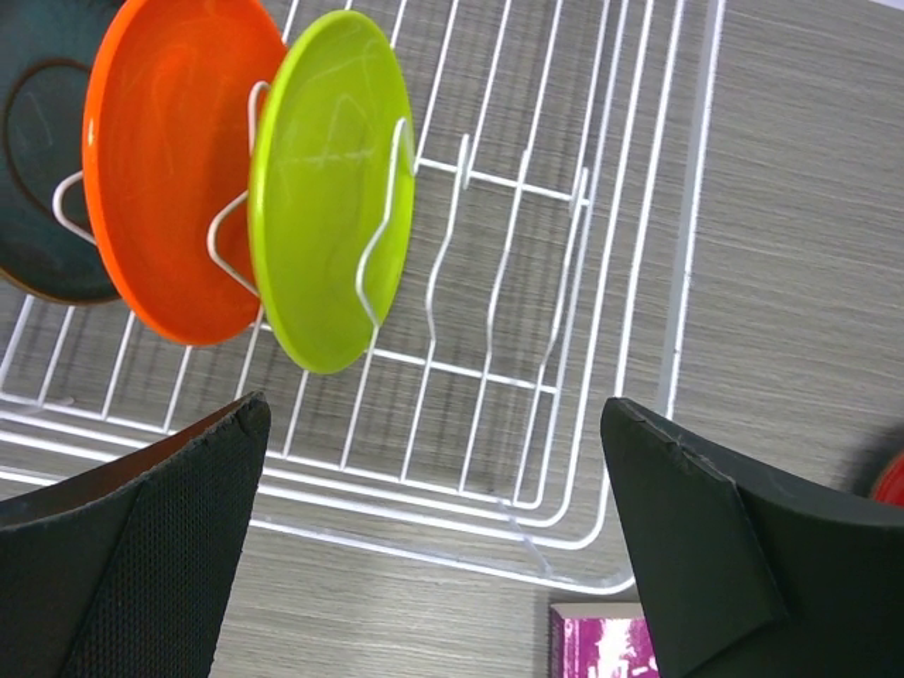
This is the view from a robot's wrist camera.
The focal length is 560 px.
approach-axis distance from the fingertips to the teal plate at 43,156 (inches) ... 4.8
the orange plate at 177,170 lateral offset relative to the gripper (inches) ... 4.2 left
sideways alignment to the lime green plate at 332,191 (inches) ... 1.8 left
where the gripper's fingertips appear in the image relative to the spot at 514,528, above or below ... above
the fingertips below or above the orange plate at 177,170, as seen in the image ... below
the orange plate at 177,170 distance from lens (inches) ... 8.7
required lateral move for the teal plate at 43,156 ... left
